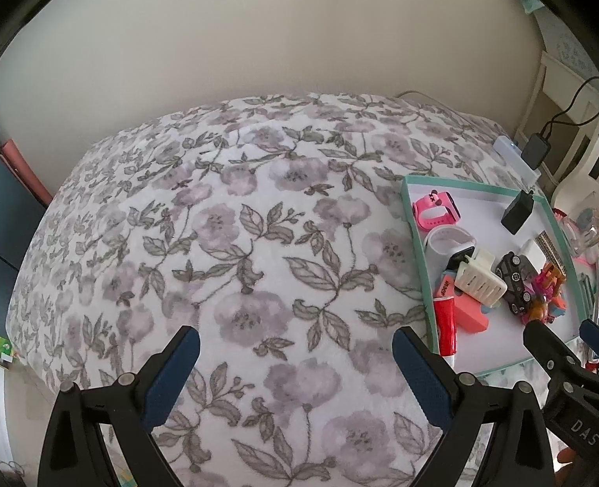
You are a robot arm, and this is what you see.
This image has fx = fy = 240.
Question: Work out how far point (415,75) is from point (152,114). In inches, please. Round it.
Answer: About 27 in.

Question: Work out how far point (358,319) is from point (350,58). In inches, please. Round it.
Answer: About 20 in.

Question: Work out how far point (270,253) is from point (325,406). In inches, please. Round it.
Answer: About 6 in.

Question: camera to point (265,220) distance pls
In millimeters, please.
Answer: About 282 mm.

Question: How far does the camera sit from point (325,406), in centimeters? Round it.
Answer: About 17 cm.

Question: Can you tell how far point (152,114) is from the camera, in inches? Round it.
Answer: About 21 in.

